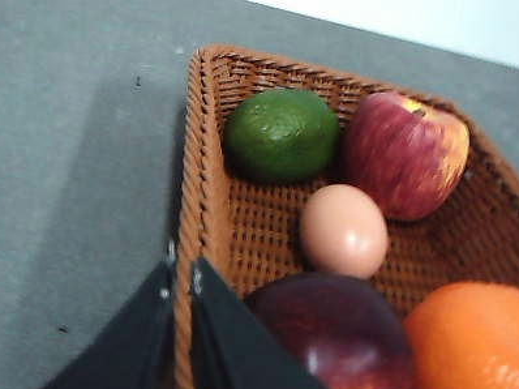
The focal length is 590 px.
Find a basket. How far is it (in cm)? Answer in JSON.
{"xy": [205, 176], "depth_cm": 26.7}
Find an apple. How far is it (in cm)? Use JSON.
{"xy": [404, 154], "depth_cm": 33.7}
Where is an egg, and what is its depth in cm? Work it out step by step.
Location: (344, 231)
Edge pixels: (300, 221), (388, 238)
Size in the image = √((388 − 300)² + (238 − 221)²) = 90 px
Physical size ≈ 4.4 cm
Depth = focal length × physical size / size in the image = 590 × 4.4 / 90 = 28.8 cm
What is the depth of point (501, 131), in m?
0.577
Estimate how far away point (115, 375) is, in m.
0.083
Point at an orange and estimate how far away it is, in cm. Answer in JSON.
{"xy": [490, 366], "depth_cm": 21.2}
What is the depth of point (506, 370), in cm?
21.0
